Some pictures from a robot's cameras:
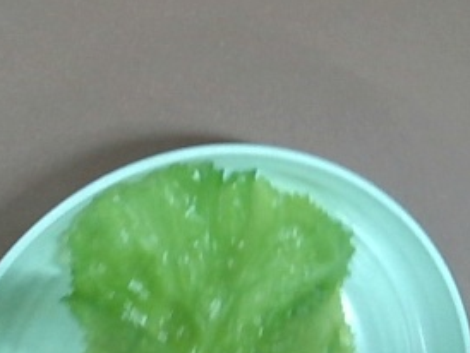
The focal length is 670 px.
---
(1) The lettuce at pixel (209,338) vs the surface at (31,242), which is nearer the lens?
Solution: surface at (31,242)
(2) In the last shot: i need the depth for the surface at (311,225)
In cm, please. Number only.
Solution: 23.7
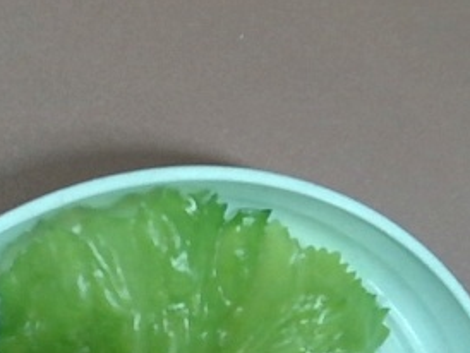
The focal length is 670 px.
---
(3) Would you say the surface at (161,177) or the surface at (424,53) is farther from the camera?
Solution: surface at (424,53)
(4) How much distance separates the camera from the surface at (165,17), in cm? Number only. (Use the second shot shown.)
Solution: 17.5
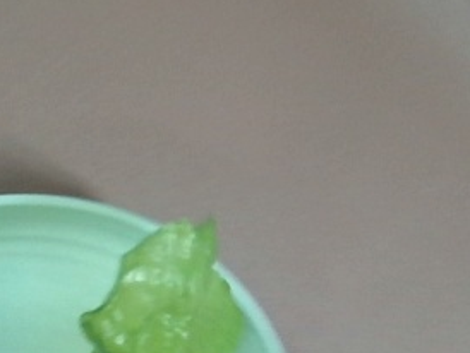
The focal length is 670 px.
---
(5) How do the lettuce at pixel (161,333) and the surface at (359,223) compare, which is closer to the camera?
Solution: lettuce at pixel (161,333)
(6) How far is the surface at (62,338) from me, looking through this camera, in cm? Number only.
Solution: 20.9
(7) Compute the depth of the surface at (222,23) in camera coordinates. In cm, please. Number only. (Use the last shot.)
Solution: 25.1
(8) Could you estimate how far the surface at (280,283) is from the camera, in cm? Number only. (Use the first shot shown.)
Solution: 23.5
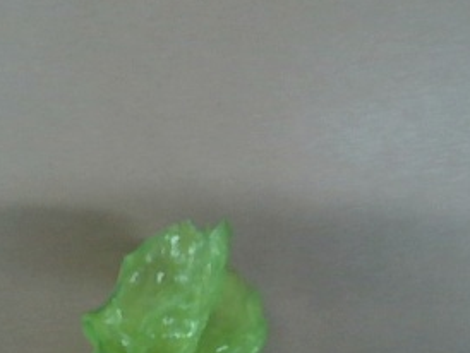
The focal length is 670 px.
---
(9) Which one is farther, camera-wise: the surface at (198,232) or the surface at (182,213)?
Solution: surface at (182,213)
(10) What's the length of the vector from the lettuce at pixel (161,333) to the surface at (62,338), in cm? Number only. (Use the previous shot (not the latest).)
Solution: 6.7
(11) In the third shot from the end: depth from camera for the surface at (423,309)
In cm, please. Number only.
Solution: 18.0
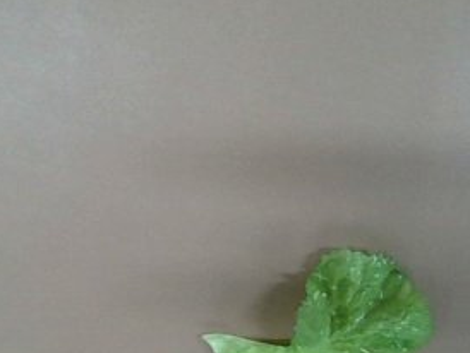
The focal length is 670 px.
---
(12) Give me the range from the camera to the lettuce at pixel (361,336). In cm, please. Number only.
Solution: 50.6
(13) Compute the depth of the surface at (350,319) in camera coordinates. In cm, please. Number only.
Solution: 50.5
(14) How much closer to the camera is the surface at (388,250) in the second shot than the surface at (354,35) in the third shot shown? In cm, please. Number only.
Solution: 10.4
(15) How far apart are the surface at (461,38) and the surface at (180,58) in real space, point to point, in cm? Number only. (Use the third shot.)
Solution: 13.2
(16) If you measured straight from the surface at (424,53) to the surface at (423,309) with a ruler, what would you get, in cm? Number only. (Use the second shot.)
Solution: 7.5
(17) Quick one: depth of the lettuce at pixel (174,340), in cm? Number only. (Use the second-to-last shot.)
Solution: 15.8
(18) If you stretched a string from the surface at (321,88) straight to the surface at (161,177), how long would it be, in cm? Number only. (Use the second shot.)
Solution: 6.5
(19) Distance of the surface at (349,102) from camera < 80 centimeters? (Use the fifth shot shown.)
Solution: yes
